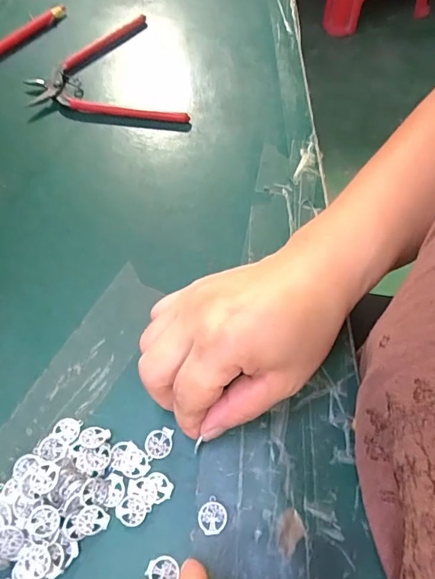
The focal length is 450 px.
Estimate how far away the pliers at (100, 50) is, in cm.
40.4
